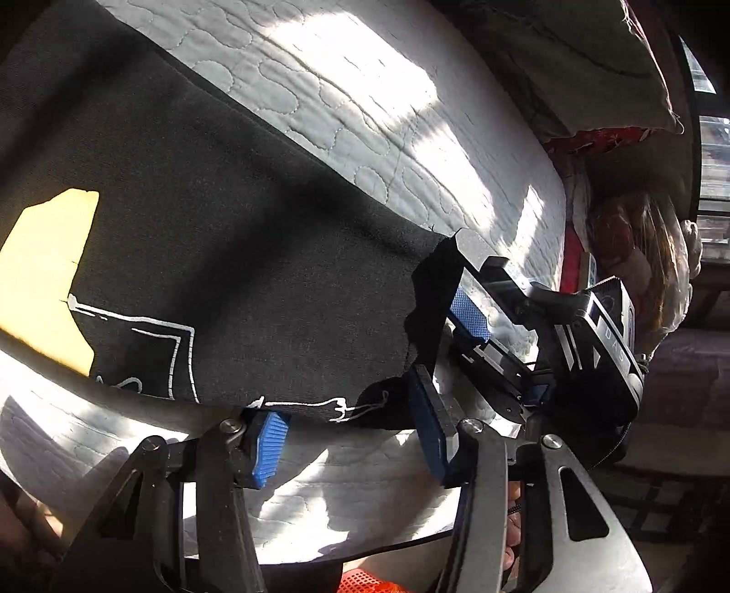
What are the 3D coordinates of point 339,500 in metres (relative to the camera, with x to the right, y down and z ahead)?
(-0.008, 0.112, 0.127)

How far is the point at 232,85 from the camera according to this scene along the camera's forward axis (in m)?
0.08

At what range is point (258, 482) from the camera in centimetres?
6.3

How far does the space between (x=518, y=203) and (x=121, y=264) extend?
0.30m

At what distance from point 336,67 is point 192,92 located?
0.252 feet

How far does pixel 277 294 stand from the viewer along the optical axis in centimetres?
9.3

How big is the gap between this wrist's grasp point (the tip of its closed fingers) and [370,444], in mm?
45

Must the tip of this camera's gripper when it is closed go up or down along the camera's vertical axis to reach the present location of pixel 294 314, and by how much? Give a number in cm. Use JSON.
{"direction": "up", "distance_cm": 2.9}

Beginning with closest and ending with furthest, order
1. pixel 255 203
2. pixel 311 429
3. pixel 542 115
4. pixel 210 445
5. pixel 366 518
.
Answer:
pixel 210 445 → pixel 255 203 → pixel 311 429 → pixel 366 518 → pixel 542 115

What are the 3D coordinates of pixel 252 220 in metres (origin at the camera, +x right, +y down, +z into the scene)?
(-0.033, -0.026, 0.086)

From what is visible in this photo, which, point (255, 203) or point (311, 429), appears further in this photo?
point (311, 429)

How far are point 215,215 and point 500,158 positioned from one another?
24.6cm

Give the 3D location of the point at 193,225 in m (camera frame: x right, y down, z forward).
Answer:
(-0.049, -0.023, 0.075)

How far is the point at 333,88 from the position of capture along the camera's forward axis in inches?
4.30

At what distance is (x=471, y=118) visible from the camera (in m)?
0.18

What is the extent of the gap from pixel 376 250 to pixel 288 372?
0.06 m

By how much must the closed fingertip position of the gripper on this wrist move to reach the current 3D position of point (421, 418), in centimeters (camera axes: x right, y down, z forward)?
(2.7, 1.1, -3.2)

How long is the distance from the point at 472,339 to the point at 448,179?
101 millimetres

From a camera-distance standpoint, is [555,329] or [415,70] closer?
[555,329]

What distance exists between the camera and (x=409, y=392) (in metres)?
0.12

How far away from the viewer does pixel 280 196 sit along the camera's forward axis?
3.63 inches

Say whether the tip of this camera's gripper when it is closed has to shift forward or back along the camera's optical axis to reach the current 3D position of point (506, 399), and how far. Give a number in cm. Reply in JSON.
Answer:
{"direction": "forward", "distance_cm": 2.4}

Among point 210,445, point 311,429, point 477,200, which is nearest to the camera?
point 210,445

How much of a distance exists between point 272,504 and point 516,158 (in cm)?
35.6

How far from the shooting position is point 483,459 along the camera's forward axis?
0.06 meters

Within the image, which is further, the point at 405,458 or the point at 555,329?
the point at 405,458

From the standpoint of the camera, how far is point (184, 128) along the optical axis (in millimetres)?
69
